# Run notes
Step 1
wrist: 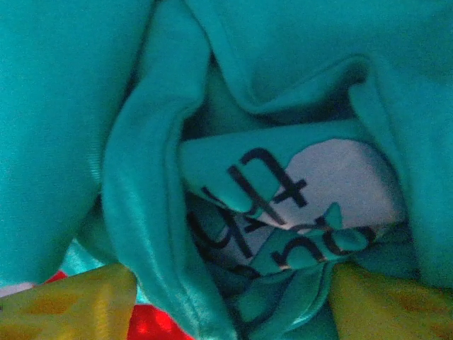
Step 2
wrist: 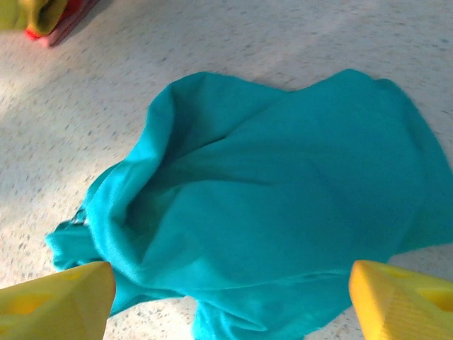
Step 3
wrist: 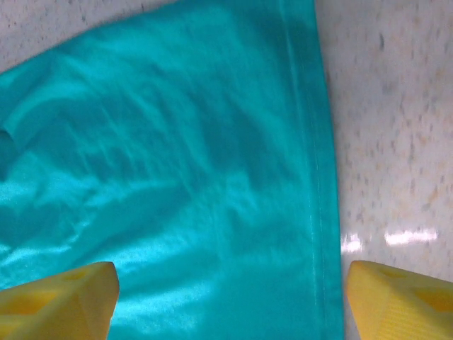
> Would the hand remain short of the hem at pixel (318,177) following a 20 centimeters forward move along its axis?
No
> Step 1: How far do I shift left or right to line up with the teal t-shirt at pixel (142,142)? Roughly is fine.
Left: 2 centimeters
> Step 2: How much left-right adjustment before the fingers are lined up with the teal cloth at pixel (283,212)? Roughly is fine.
Right: 3 centimeters
